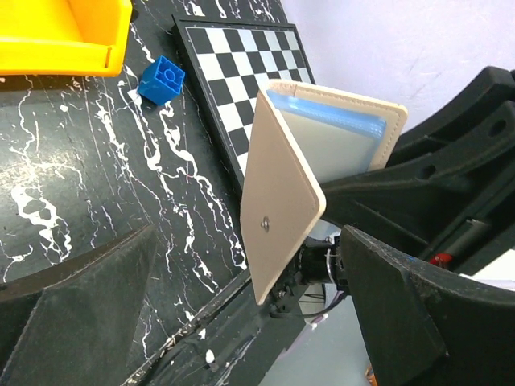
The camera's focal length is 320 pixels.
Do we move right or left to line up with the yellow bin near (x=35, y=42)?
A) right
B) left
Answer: B
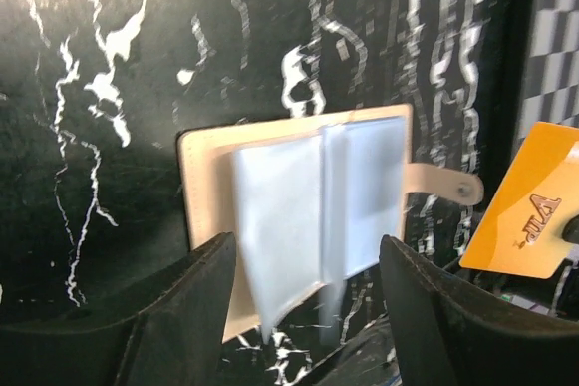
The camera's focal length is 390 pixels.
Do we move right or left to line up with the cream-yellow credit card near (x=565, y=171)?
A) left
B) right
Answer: B
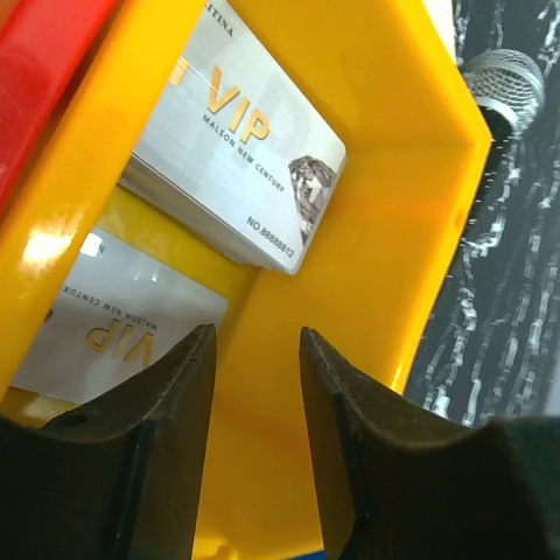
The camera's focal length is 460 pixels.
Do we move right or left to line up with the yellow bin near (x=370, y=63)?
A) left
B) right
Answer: B
